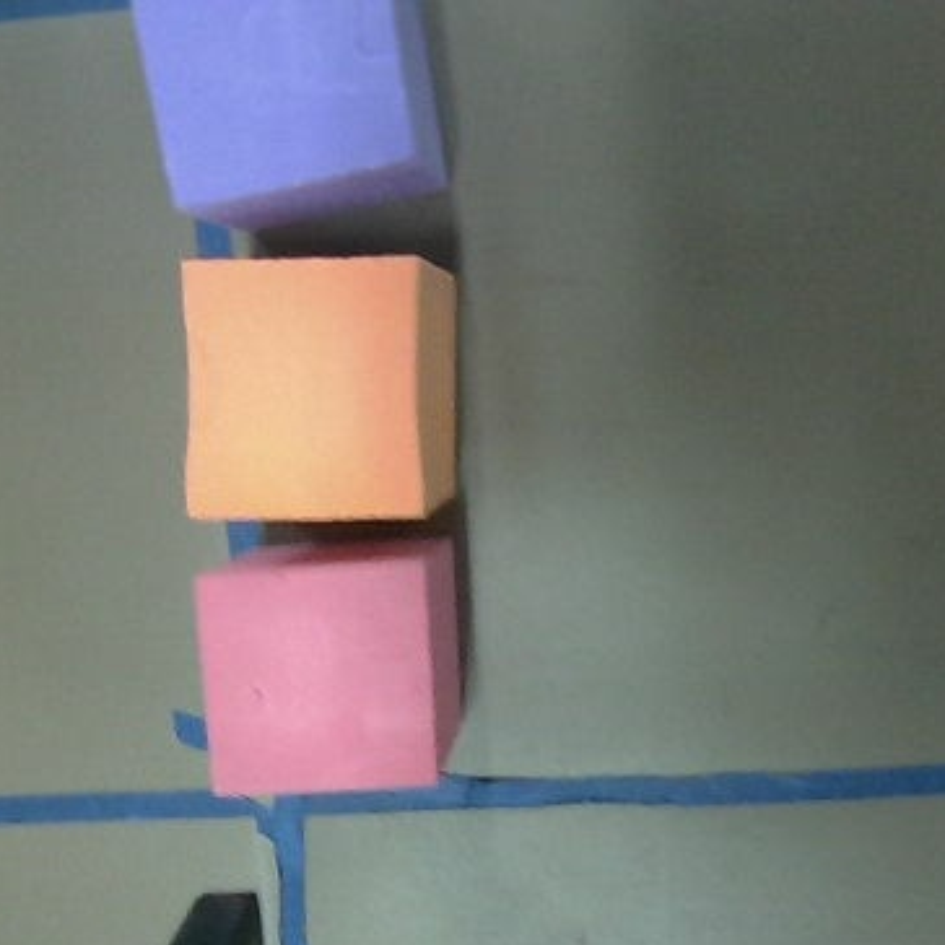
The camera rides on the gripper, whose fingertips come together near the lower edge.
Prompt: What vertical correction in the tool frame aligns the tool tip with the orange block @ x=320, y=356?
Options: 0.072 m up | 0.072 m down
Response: 0.072 m up

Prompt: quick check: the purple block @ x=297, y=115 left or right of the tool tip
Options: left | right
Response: left

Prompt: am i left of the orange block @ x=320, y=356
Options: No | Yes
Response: No

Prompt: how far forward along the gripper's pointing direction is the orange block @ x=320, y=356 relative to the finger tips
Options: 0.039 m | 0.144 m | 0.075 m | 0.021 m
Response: 0.144 m

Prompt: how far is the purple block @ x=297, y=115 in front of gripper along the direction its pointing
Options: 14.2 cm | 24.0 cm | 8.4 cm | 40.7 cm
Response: 14.2 cm

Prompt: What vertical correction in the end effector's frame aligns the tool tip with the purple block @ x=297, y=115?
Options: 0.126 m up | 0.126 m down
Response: 0.126 m up

